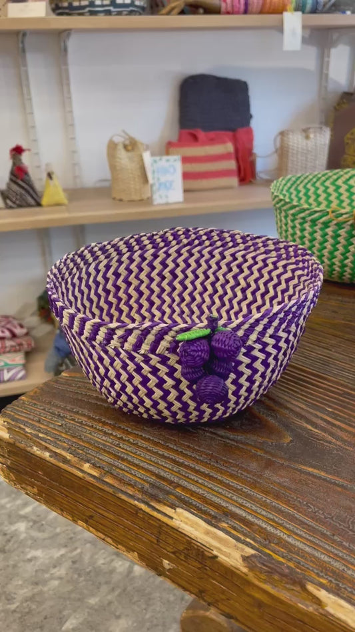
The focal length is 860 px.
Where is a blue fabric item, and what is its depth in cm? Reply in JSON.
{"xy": [214, 103], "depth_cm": 252.7}
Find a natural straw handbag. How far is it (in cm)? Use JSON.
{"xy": [127, 169], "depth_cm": 234.1}
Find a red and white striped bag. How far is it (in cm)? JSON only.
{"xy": [206, 161], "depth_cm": 247.3}
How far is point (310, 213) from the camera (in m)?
1.552
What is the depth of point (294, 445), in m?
1.305
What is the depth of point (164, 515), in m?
1.249
